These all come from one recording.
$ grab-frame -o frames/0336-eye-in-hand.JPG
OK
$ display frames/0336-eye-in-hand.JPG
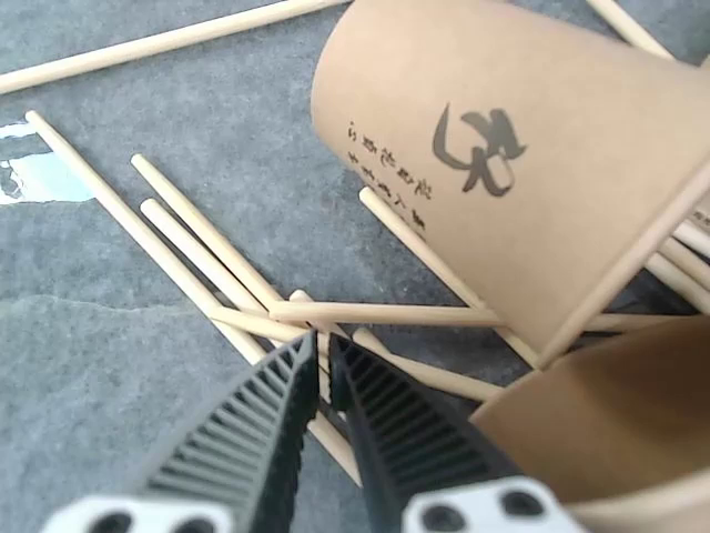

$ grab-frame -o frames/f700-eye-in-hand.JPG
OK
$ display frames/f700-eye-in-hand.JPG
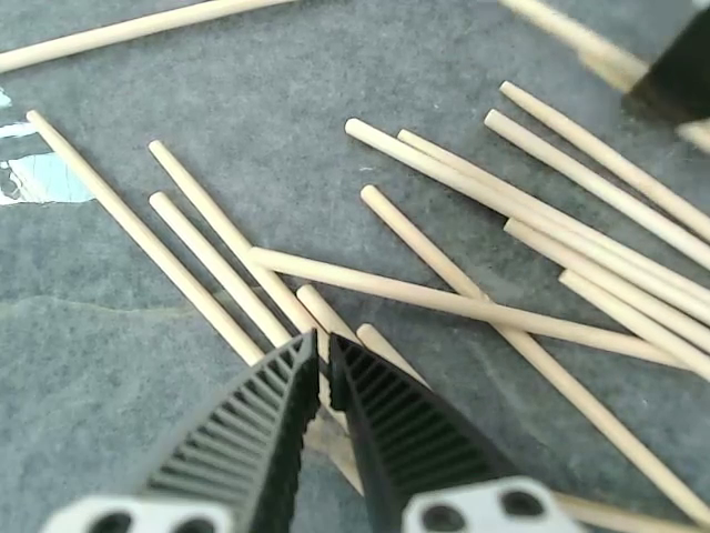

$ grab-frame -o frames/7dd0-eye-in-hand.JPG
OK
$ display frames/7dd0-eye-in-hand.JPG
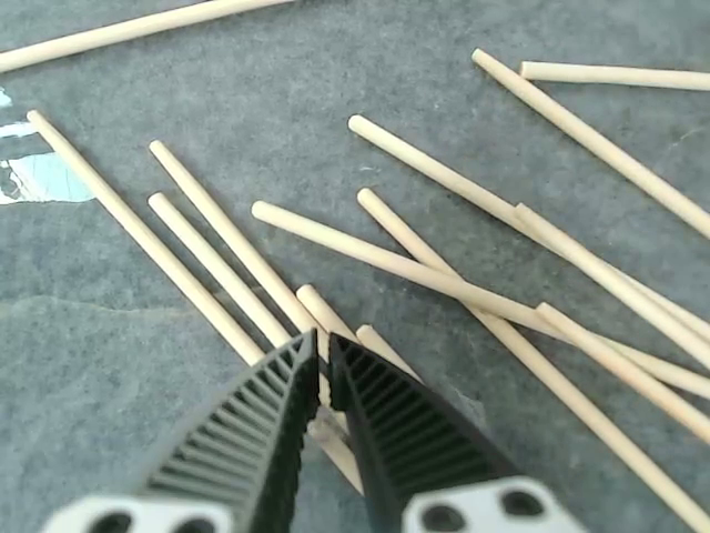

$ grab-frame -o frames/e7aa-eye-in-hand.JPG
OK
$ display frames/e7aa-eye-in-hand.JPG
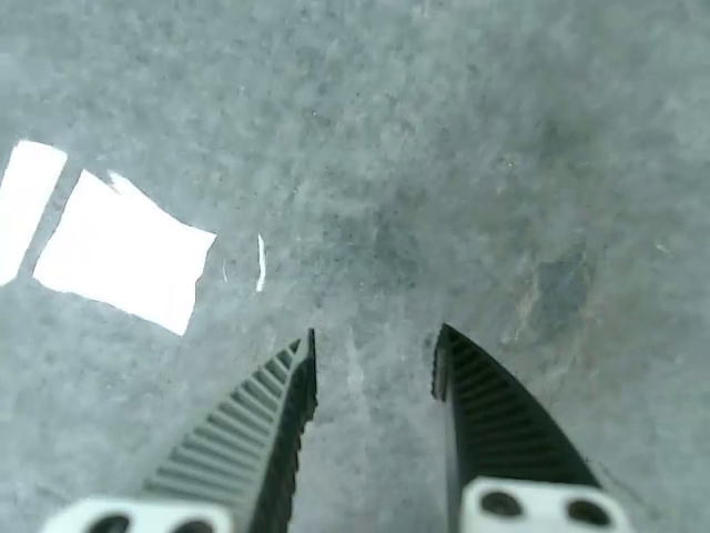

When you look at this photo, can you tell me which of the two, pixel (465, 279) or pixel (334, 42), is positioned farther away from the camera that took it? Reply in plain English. I'd go with pixel (465, 279).
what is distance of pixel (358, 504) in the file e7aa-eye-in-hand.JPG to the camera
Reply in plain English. That's 17 cm.
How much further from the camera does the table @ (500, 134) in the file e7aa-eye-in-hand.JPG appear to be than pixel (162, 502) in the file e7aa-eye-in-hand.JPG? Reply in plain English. 6 cm, approximately.
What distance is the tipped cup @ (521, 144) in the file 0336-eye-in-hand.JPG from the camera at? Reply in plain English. About 9 cm.
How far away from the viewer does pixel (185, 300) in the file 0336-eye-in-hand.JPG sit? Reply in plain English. Estimated at 15 cm.
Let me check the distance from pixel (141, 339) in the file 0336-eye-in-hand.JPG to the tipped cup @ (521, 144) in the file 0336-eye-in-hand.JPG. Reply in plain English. It's about 12 cm.
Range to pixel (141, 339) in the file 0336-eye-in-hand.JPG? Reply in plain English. The camera is 15 cm from pixel (141, 339) in the file 0336-eye-in-hand.JPG.
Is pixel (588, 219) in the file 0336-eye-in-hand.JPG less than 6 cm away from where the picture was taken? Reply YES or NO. NO
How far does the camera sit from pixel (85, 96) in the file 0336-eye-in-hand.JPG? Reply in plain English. About 17 cm from the camera.
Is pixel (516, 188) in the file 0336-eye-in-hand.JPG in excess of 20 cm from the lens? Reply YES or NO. NO
